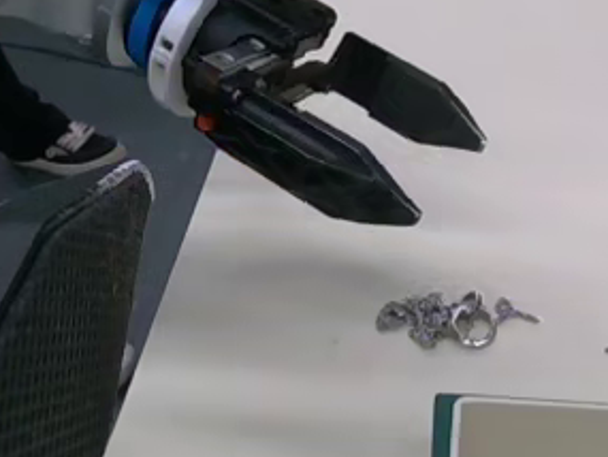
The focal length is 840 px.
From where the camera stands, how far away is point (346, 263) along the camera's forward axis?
400 millimetres

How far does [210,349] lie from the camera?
36.9cm

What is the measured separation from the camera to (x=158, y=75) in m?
0.301

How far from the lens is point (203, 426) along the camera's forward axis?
0.339m

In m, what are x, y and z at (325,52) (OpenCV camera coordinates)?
(0.014, -0.115, 0.541)

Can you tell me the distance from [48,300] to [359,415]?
0.895 feet

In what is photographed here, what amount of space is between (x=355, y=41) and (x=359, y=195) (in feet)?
0.306

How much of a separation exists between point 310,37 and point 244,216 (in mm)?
153

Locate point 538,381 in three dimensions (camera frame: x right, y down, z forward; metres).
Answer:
(0.093, 0.060, 0.334)

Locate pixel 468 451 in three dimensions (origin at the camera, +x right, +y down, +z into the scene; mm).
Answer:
(53, 70, 272)

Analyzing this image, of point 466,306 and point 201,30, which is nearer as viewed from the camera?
point 201,30

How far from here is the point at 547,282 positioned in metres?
0.373

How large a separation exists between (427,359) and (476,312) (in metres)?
0.033

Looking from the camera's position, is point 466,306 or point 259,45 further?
point 466,306

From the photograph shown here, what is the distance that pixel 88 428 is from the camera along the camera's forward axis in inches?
3.35

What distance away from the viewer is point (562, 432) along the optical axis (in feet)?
0.854

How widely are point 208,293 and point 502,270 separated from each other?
0.135 meters

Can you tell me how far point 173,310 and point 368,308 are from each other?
0.087 meters

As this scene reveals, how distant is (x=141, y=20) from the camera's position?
0.304 meters

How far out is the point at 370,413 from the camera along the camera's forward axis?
0.336m
